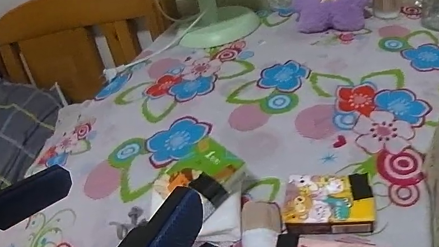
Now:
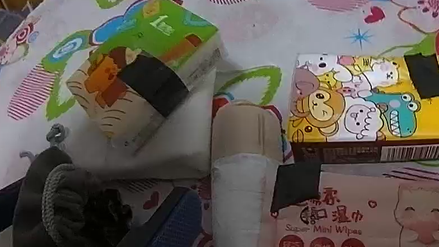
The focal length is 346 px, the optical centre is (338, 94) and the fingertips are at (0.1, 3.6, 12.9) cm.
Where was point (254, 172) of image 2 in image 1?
[265, 237]
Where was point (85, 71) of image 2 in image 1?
[166, 181]
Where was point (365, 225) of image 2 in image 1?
out of view
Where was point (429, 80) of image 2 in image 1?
[360, 189]
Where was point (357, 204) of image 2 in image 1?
out of view
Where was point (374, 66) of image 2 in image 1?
[330, 182]
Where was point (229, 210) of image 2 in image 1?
out of view
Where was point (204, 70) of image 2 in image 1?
[236, 182]
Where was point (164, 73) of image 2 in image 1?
[216, 185]
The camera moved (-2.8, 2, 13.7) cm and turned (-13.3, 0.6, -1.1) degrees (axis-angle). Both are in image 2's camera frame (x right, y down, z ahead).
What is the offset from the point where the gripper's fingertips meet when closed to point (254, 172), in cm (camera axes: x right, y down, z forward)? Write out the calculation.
Match in image 1: (265, 237)
Lens distortion: too large to triangulate
Depth by eye ≈ 13.6 cm
Right of the camera ≈ -3.5 cm
Down from the camera ≈ 3.2 cm
From the fingertips = (right, down, depth) − fingertips = (-3.5, 3.2, 13.6) − (0.1, 3.6, 12.9) = (-3.6, -0.4, 0.7) cm
Between the fingers? maybe
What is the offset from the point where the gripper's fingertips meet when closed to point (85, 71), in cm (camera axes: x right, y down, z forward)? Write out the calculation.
Match in image 1: (166, 181)
Lens distortion: too large to triangulate
Depth by eye ≈ 13.4 cm
Right of the camera ≈ -12.2 cm
Down from the camera ≈ -1.1 cm
From the fingertips = (right, down, depth) − fingertips = (-12.2, -1.1, 13.4) − (0.1, 3.6, 12.9) = (-12.3, -4.7, 0.5) cm
Between the fingers? no
